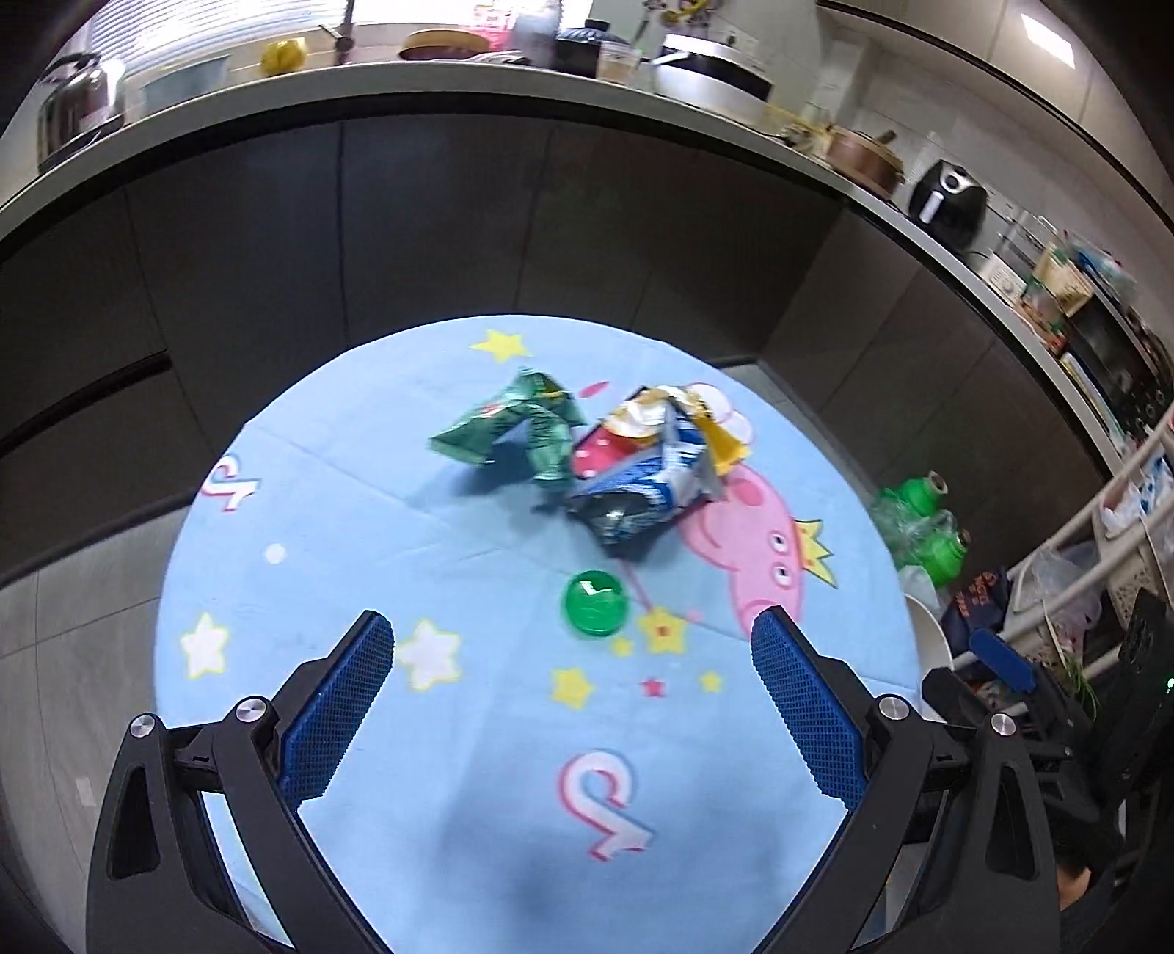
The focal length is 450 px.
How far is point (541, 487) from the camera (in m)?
0.296
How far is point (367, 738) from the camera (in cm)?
18.2
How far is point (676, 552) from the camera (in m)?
0.291
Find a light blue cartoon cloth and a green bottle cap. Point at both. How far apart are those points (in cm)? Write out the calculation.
Light blue cartoon cloth: at (470, 808), depth ≈ 17.5 cm
Green bottle cap: at (593, 604), depth ≈ 25.1 cm
Gap across the image ≈ 10.8 cm
Depth gap = 25.1 − 17.5 = 7.6 cm
Distance = √(gap across the image² + depth gap²) = √(10.8² + 7.6²) = 13.2 cm
